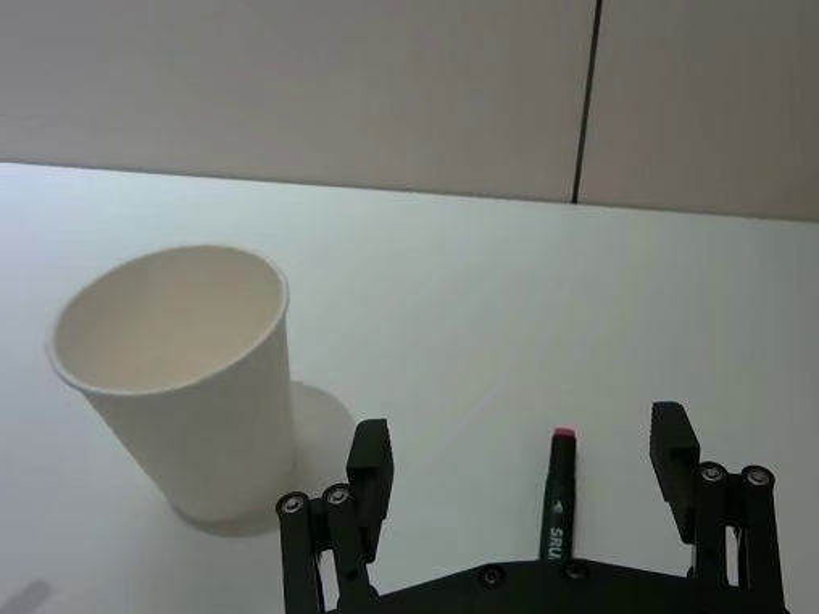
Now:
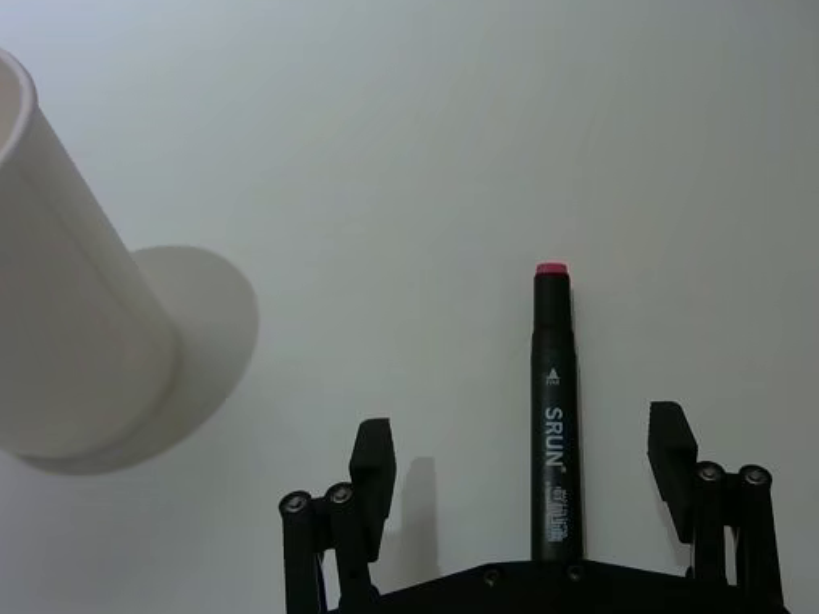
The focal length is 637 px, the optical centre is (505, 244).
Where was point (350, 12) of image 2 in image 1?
[436, 223]
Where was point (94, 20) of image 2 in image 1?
[252, 206]
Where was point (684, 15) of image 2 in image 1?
[680, 254]
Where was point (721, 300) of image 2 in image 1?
hidden
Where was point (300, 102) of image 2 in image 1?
[394, 286]
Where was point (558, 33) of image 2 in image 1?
[586, 257]
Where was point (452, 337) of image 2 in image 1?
[488, 472]
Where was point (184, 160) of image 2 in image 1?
[308, 318]
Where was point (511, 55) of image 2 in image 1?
[551, 270]
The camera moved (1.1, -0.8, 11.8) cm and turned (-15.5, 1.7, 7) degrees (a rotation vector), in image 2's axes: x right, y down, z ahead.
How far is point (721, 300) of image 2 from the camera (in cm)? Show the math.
Match in image 1: hidden, so can't triangulate
Estimated depth ≈ 26.6 cm
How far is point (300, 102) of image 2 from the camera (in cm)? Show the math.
Match in image 1: (394, 286)
Lens distortion: small
With the camera's turn undone = (394, 286) rotated by (15.5, -1.7, -7) degrees = (368, 127)
Parallax in x = 368 − 300 = 68 px
Pixels from centre = 368 − 505 = -137 px
Depth = (focal length × move right − pixels from centre × move ahead) / parallax = (637 × 1.1 − (-137) × 11.8) / 68 = (700.7 − (-1616.6)) / 68 = 2317.3 / 68 = 34.1 cm
